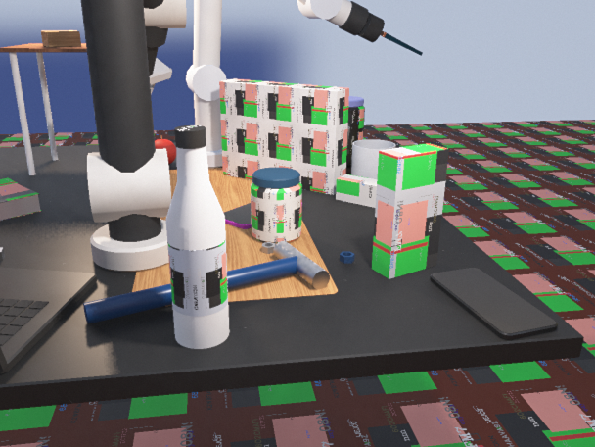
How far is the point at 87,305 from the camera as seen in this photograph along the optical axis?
0.63 metres

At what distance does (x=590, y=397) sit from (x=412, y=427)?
0.58m

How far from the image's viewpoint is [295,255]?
2.493ft

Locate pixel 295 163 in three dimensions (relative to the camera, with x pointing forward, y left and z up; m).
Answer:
(1.110, 0.005, 0.120)

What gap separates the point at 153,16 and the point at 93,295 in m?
0.48

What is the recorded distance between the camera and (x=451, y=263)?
80.2 centimetres

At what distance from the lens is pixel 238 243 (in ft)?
2.82

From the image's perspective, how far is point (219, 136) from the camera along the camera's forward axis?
4.185 ft

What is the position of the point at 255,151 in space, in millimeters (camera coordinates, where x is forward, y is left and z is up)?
(1150, 87, 149)

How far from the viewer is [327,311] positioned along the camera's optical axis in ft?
2.20

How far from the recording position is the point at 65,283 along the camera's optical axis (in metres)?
0.70

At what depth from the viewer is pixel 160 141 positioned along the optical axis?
4.136ft

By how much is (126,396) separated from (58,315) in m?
0.15

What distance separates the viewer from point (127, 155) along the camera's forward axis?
0.73m

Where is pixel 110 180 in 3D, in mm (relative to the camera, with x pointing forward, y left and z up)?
(728, 247, 56)

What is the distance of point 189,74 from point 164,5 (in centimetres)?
33.7

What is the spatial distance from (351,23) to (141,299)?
89.9 centimetres
